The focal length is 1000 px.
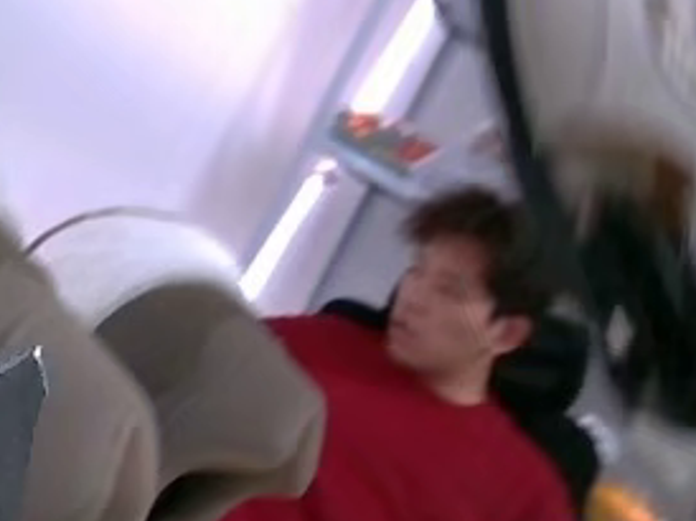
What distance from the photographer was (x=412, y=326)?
1093mm

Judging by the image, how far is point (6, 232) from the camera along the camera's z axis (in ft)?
0.684

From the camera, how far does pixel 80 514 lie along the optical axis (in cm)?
18.6

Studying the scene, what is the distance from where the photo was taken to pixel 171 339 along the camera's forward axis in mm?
288

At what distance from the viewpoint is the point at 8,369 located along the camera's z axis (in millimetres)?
95

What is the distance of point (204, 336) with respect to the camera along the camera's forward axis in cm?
29.5
